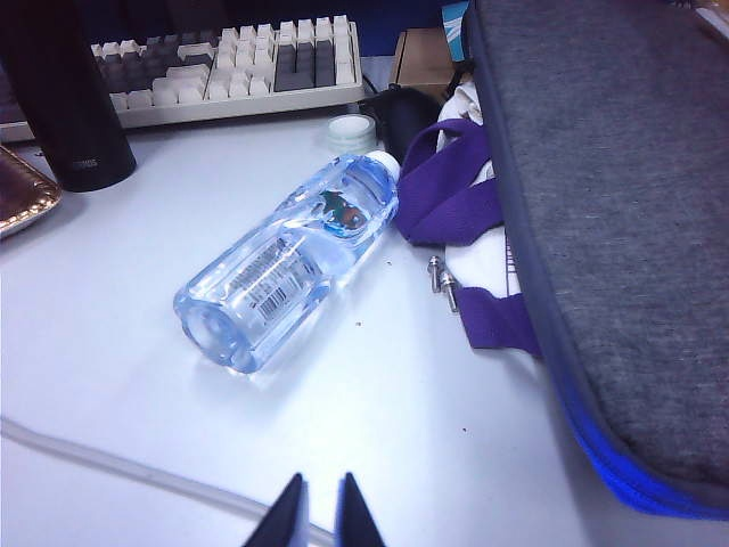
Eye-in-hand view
Measure how far the point at column 296, row 197 and the white table at pixel column 137, row 376 are from each other. Use millimeters. The distance is about 130 mm.
Measure how far the point at column 234, row 489 and the purple-and-white cloth at pixel column 456, row 204 are from each other. Use millimeters. The distance is about 191 mm.
Measure how far the grey bag at pixel column 615, row 228 and the point at column 332, row 136 are from each other. Use millimeters. The distance is about 284 mm.
Measure how far the point at column 560, row 504 and the point at column 543, row 312 are from each other. Use millimeters. The distance is about 77 mm.
Measure how far the point at column 518, row 42 and the point at column 130, row 174 are from each other. Use millimeters. The distance is about 330 mm.
Find the depth of the grey bag at pixel column 615, row 228. Use millimeters. Its depth is about 233 mm.
